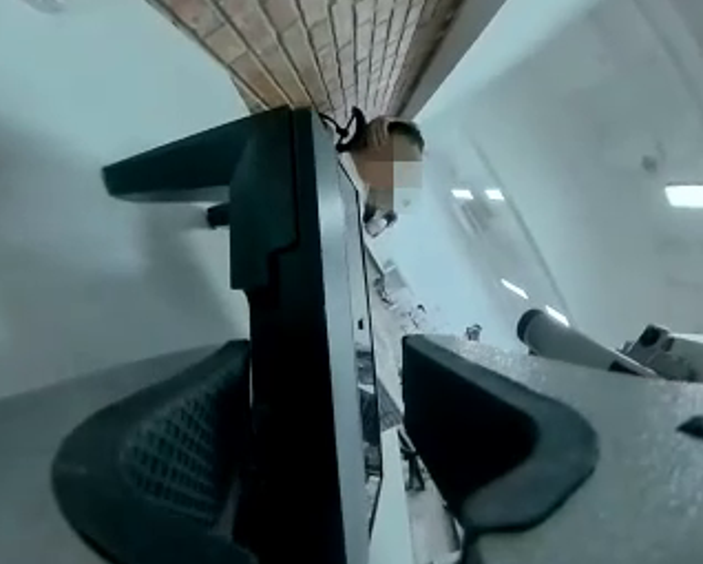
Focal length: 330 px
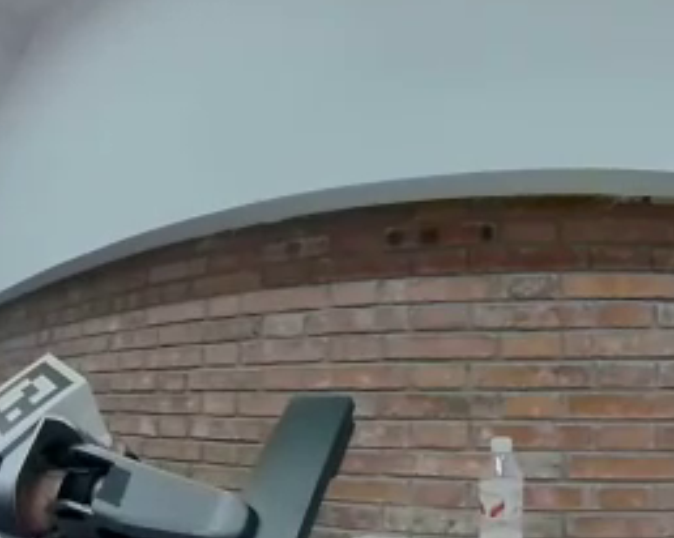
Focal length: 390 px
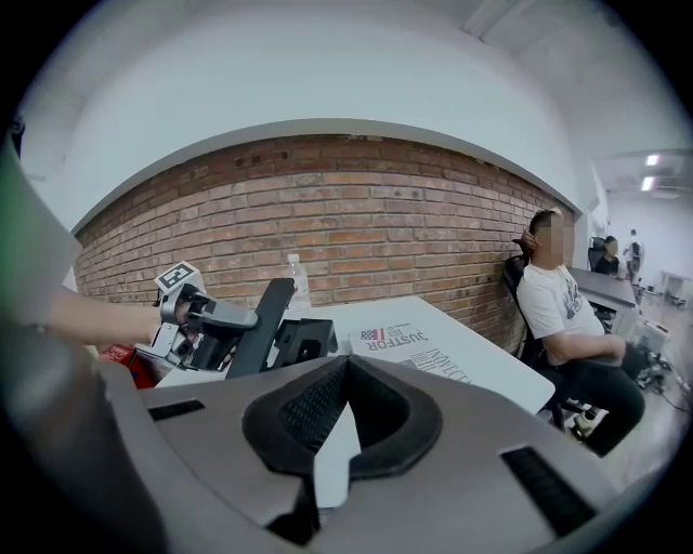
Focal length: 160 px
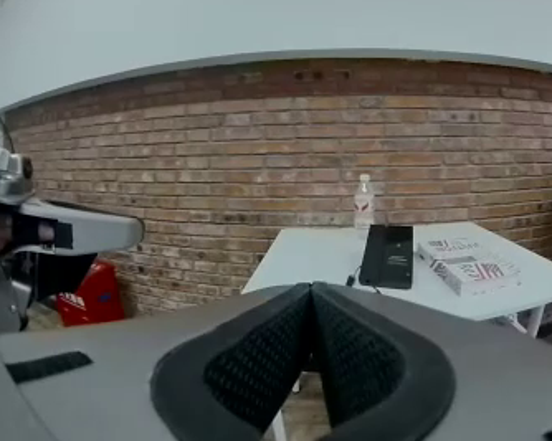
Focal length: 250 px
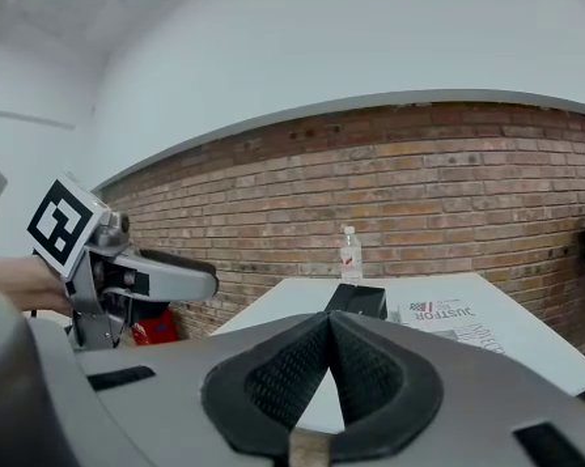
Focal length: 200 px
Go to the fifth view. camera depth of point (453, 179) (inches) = 23
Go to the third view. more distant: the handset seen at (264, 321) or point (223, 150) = point (223, 150)
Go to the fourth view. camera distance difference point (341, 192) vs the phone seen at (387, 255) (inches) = 16
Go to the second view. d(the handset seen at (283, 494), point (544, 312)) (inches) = 25
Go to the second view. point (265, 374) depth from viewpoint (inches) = 37
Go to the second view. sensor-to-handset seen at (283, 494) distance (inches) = 8
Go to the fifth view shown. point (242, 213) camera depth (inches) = 38
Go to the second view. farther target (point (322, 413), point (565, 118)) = point (565, 118)
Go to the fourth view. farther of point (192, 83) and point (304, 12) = point (192, 83)
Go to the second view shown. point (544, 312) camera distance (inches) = 27
